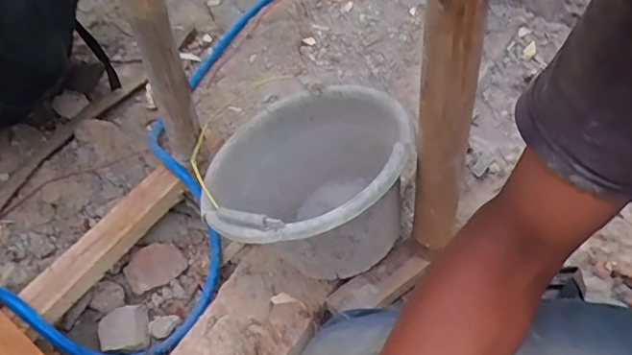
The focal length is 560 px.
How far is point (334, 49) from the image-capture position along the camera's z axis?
1377 mm

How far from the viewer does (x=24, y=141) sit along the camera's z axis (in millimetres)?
1205

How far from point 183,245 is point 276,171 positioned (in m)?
0.290

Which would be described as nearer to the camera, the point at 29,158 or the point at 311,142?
the point at 311,142

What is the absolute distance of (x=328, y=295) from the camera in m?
0.866

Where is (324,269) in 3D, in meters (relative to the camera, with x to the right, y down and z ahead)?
(0.012, 0.137, 0.834)

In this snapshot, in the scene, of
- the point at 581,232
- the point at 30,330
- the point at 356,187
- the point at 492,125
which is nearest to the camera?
the point at 581,232

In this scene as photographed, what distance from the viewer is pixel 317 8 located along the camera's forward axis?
59.69 inches

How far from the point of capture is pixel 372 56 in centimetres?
132.8

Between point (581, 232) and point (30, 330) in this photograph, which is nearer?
point (581, 232)

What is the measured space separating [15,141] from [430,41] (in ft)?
3.213

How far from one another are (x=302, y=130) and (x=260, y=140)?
0.065 meters

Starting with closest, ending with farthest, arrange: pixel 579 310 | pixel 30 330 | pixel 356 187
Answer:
1. pixel 579 310
2. pixel 30 330
3. pixel 356 187

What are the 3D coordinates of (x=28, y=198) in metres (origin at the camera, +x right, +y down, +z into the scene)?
(-0.557, 0.040, 1.082)

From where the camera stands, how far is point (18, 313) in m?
0.831

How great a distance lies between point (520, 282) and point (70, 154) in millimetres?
1003

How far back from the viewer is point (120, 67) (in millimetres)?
1440

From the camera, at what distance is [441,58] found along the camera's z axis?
58.7 cm

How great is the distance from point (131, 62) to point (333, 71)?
56.3 cm

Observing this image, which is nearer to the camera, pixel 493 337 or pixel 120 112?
pixel 493 337

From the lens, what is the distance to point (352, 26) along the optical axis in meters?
1.429

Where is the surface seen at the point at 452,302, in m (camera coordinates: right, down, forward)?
(0.096, 0.088, 0.391)

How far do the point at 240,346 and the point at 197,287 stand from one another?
0.200 metres
